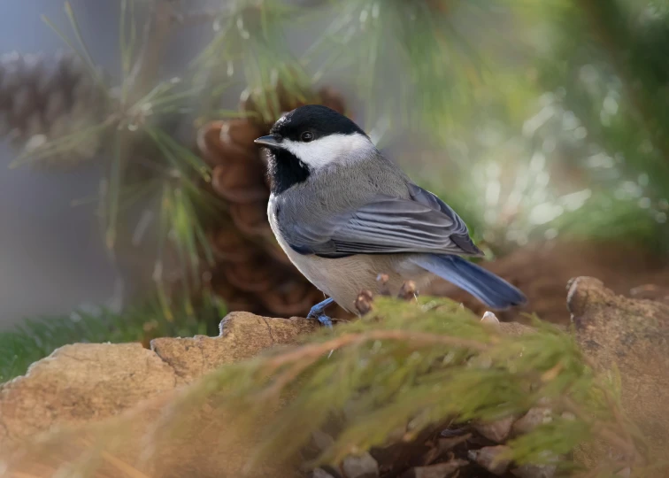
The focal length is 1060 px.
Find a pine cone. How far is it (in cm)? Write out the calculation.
Location: (249, 222)
Endpoints: (243, 96), (261, 312)
Apparent span = sqrt((261 - 243)**2 + (312 - 96)**2) = 217 px
True span ~ 9.9 cm
Distance from the camera = focal length * true span / apparent span = 1060 * 9.9 / 217 = 48.4 cm
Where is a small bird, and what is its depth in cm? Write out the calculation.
Location: (364, 216)
Endpoints: (257, 139), (502, 309)
Apparent span = sqrt((502 - 257)**2 + (309 - 139)**2) = 298 px
True span ~ 11.3 cm
Distance from the camera = focal length * true span / apparent span = 1060 * 11.3 / 298 = 40.2 cm
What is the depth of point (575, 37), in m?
0.47
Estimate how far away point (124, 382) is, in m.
0.32
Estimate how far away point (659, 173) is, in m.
0.47
